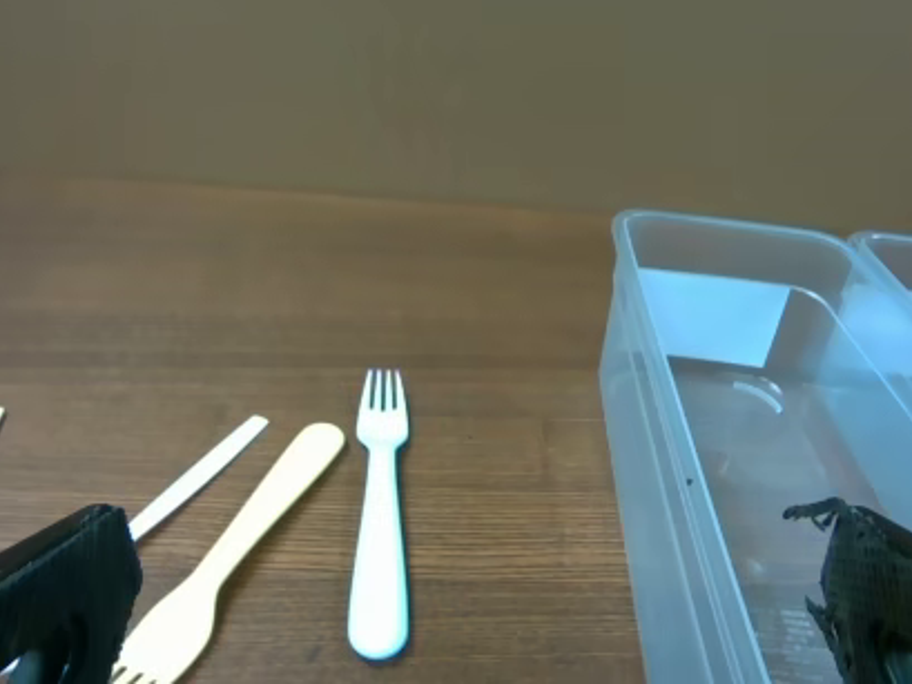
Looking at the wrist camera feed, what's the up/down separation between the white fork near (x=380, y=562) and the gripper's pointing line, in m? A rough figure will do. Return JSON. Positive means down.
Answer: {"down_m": 0.16}
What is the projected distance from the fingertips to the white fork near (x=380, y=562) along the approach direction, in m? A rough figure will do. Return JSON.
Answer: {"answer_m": 0.14}
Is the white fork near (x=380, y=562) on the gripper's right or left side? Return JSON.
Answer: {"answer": "left"}
